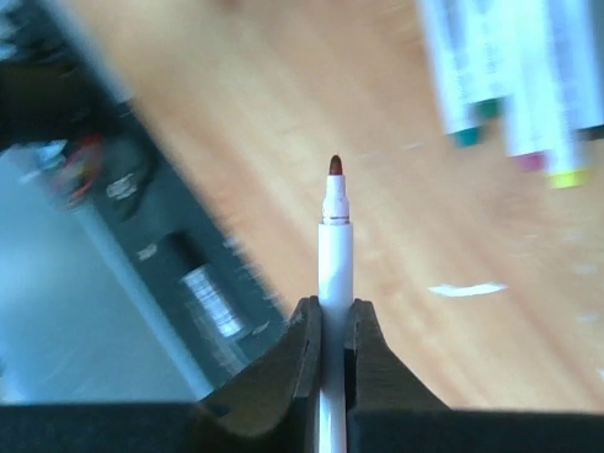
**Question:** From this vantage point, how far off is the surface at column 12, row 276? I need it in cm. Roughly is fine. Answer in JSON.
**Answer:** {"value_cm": 62}

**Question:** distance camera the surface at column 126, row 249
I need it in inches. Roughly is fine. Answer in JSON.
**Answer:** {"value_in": 17}

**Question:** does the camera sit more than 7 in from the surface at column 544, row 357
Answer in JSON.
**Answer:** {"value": true}

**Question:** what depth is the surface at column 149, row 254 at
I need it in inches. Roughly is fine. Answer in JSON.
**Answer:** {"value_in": 16}

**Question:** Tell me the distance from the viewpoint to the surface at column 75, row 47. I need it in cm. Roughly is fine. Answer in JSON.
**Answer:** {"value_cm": 43}

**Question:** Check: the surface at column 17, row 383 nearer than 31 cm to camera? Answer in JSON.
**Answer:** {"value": false}

